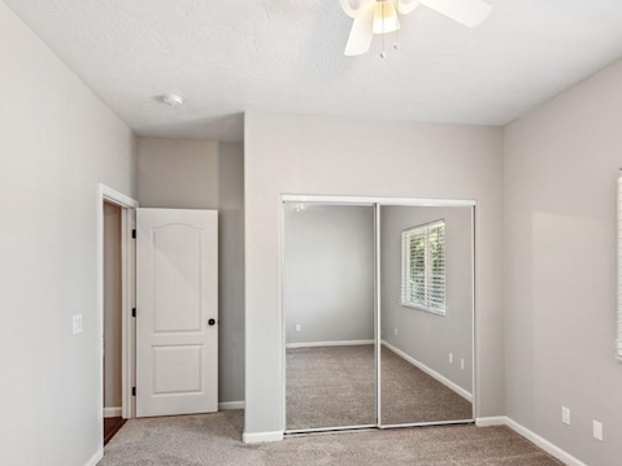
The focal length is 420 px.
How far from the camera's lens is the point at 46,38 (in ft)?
7.89

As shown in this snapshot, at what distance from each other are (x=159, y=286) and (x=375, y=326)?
2051 millimetres

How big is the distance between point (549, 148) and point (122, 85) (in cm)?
313

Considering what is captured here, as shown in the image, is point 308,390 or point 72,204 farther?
point 308,390

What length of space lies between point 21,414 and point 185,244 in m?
2.12

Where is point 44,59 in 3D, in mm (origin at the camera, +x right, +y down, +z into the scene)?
(-1473, -957, 2459)

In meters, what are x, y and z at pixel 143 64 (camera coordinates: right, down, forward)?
(-1.03, -1.03, 2.70)

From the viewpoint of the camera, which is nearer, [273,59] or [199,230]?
[273,59]

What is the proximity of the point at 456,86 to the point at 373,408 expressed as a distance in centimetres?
267

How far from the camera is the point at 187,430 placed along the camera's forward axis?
11.6ft

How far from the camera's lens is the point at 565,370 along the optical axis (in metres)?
2.86

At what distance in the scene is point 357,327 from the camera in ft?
11.9

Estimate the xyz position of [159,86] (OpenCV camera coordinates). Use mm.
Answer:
(-1049, -1008, 3025)

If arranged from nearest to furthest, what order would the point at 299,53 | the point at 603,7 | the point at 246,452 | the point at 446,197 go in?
1. the point at 603,7
2. the point at 299,53
3. the point at 246,452
4. the point at 446,197

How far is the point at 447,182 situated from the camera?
3.72m

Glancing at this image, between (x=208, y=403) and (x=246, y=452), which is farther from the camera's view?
(x=208, y=403)

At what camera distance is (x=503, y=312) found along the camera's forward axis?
366cm

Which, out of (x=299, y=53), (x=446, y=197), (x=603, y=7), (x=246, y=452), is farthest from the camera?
(x=446, y=197)

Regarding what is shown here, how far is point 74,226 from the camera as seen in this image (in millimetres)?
2743

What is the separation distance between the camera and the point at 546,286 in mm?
3110

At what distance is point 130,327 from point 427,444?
2823 mm

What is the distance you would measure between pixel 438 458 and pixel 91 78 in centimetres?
357

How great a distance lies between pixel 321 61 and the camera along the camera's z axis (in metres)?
2.65
